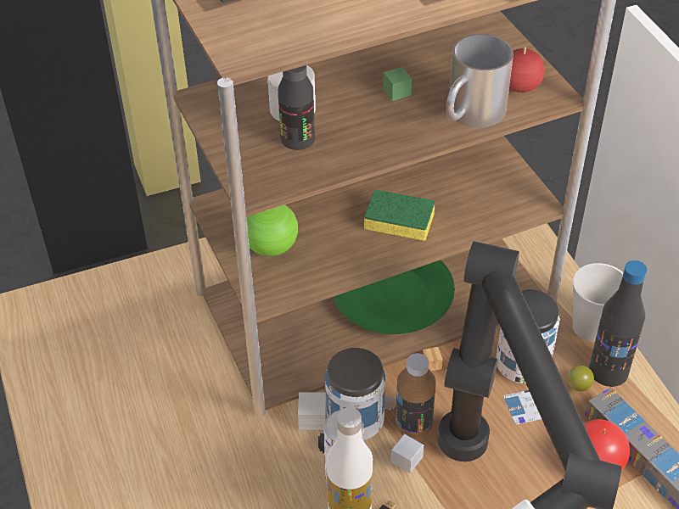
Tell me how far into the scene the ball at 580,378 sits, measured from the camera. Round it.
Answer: 1.7m
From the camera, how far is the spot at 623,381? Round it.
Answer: 1.7m
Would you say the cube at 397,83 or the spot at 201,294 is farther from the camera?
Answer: The spot at 201,294
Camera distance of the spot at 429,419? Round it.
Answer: 1.6m
